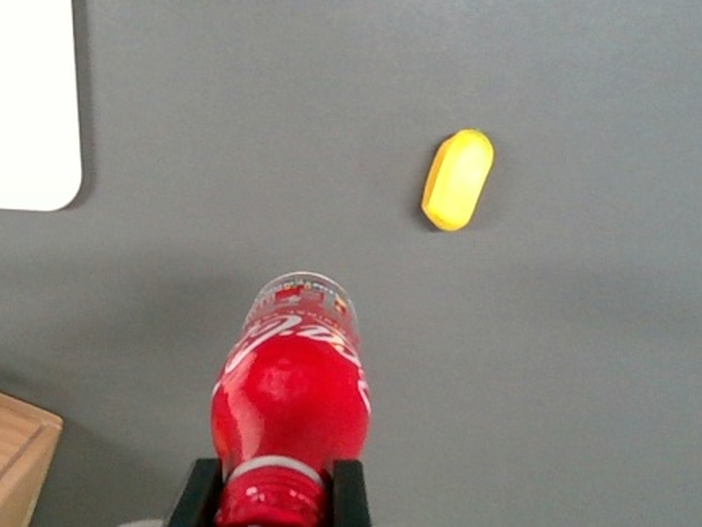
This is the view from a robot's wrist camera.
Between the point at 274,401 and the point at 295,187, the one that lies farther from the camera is the point at 295,187.
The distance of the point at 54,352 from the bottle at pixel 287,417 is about 497 millimeters.
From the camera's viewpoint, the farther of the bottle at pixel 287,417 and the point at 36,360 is the point at 36,360.
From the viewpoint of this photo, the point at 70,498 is 622 millimeters away.
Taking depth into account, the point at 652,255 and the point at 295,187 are 324 millimeters apart.
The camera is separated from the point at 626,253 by 573 millimeters.
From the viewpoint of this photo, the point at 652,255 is 575 millimeters away.
